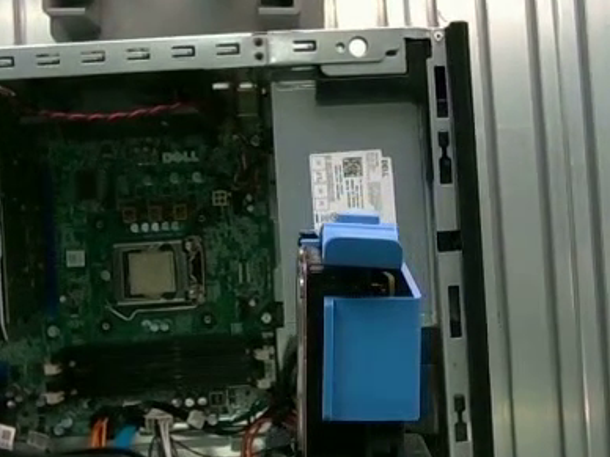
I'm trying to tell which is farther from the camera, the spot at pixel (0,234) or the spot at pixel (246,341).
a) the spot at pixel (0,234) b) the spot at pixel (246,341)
b)

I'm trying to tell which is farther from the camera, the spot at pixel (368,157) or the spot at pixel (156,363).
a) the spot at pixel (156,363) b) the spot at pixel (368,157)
a)

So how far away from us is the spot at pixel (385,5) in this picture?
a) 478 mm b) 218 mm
a)

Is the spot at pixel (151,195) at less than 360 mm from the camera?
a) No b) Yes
a)

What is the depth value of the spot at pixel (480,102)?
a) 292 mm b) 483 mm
b)

